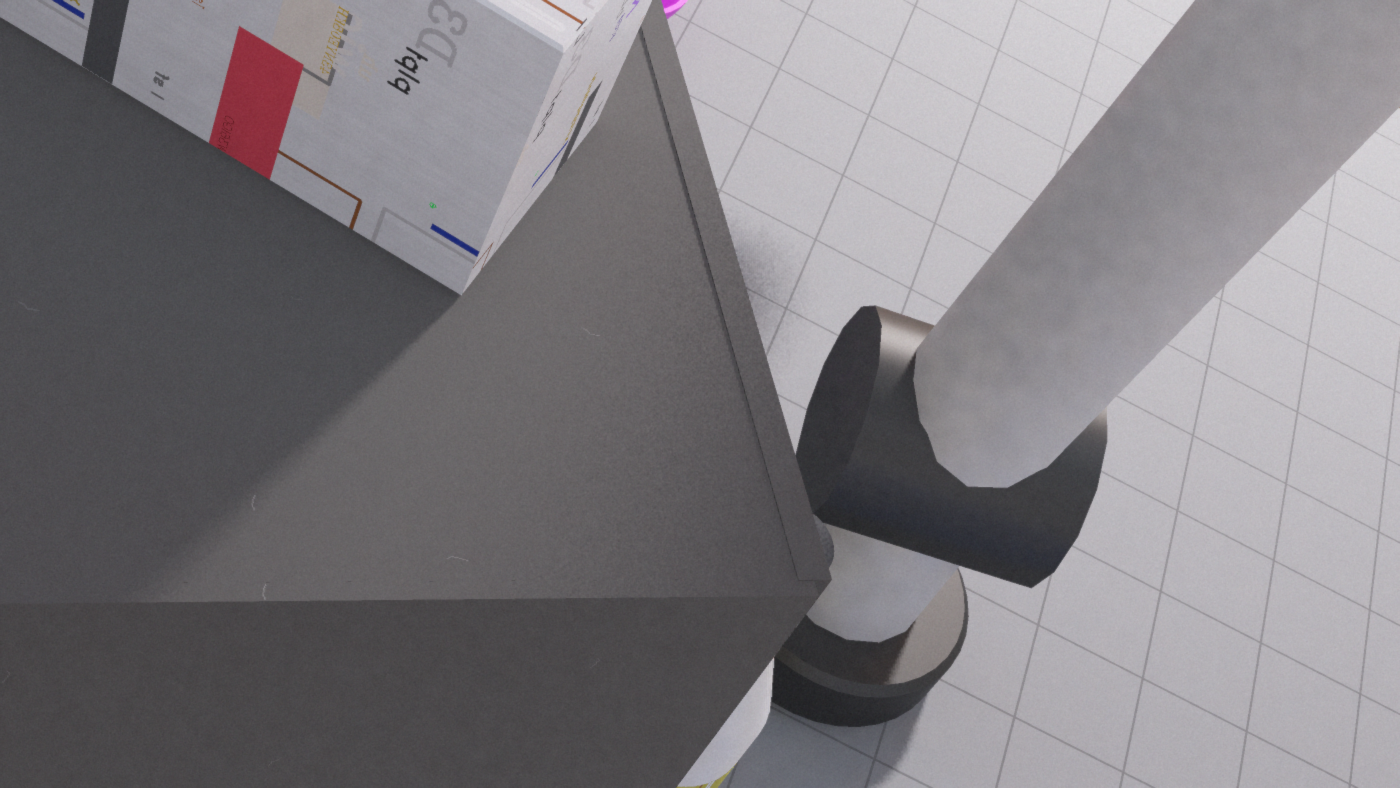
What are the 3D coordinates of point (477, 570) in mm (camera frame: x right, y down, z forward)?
(-42, 34, 401)

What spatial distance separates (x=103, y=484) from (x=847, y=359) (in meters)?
0.51

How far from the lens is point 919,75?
1232 millimetres

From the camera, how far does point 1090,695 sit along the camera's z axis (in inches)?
39.09

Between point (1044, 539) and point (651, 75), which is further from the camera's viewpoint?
point (1044, 539)

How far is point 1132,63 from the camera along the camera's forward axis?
1.31m

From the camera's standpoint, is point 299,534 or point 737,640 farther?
point 737,640

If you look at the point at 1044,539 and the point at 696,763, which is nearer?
the point at 696,763

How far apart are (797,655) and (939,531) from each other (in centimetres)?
10.3

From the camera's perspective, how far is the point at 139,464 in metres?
0.39

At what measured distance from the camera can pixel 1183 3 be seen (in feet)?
4.52

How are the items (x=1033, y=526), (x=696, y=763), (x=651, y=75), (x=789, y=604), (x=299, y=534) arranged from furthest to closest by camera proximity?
(x=1033, y=526) > (x=696, y=763) > (x=651, y=75) > (x=789, y=604) > (x=299, y=534)

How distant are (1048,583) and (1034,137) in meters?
0.32

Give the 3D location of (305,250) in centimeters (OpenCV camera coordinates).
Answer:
(-8.1, -3.0, 43.3)

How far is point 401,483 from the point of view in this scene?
40.7 cm

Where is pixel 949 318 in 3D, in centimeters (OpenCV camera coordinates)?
(9.5, -2.9, 80.0)

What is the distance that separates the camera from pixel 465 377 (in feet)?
1.40

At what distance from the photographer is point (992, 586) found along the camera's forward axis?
1.01 metres

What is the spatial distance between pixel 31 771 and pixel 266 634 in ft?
0.21

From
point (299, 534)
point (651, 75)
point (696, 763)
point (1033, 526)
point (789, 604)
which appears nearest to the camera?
point (299, 534)

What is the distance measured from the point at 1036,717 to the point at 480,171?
0.62 m

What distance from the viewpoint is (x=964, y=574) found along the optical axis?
39.78 inches

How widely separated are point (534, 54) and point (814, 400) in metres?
0.51
